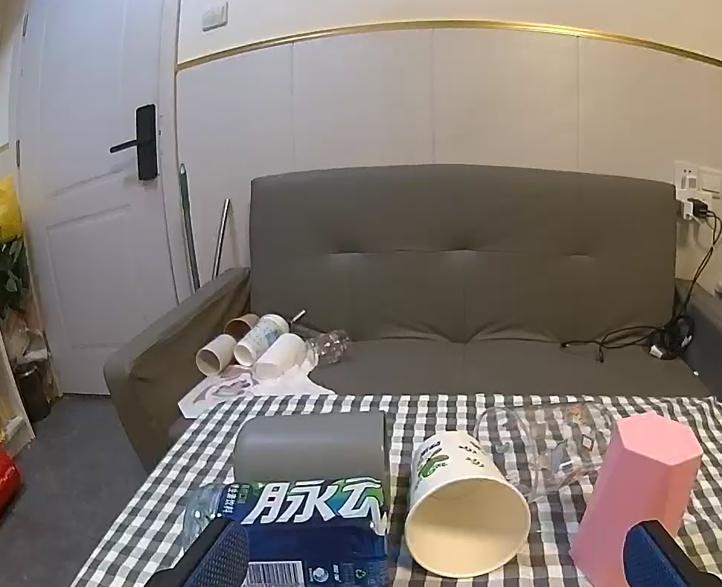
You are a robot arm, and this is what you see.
How far does the spot at pixel [244, 308] lie from the point of view of this shot? In meters, please.
1.300
How much distance separates the camera from the blue bottle located at [302, 535]? In meters, please.
0.204
For this image, determine the depth of the point located at [310, 444]. In meters, please.
0.277
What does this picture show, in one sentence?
A table with a checked cloth holds a bottle and several cups and containers, with a grey sofa and a white door behind it.
At what distance from the camera does the pink hexagonal cup located at [639, 492] appear? In meters, please.
0.186
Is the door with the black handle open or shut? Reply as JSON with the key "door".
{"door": "shut"}
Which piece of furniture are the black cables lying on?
The black cables are lying on the sofa.
